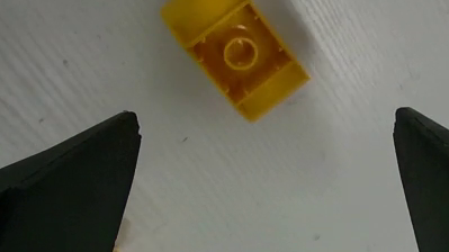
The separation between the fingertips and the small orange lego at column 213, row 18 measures 5cm.
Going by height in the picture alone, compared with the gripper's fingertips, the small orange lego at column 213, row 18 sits higher.
